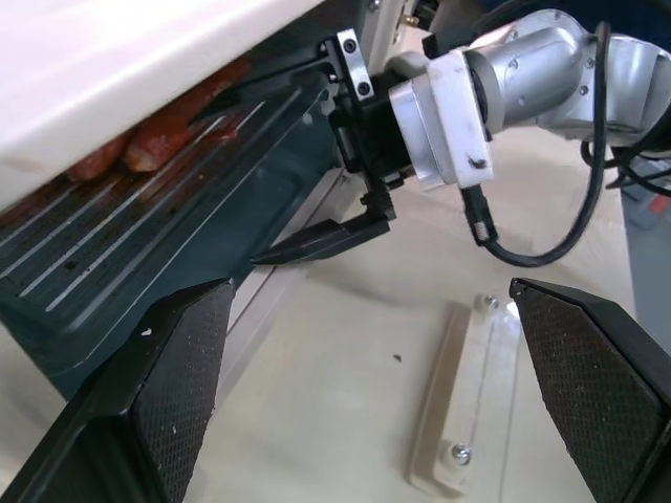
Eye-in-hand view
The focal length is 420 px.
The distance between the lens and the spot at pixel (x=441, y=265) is 30.9 centimeters.
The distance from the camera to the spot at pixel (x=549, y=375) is 8.6 centimeters.
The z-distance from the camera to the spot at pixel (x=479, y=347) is 27.0 centimeters.
